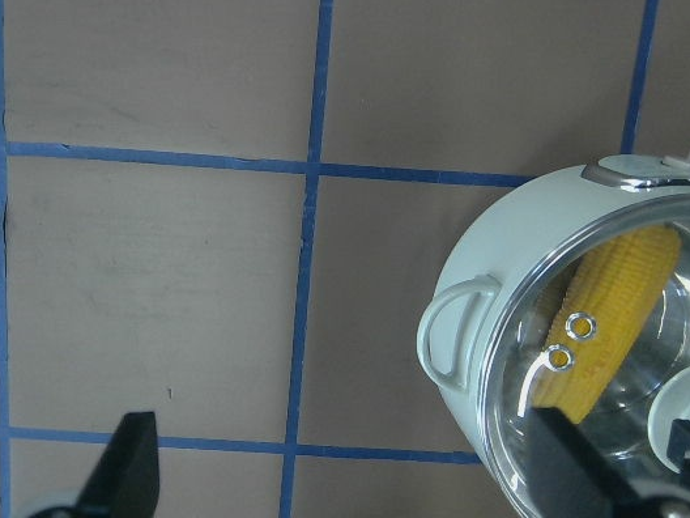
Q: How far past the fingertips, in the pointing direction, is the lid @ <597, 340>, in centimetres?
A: 23.1 centimetres
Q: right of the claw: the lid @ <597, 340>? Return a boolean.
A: true
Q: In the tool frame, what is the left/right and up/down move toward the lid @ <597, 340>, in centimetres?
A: right: 19.0 centimetres, down: 5.6 centimetres
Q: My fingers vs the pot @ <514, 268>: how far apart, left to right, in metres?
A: right: 0.120 metres
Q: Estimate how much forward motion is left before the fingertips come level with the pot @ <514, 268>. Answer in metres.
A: 0.197 metres
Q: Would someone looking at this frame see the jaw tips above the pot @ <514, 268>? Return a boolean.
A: false
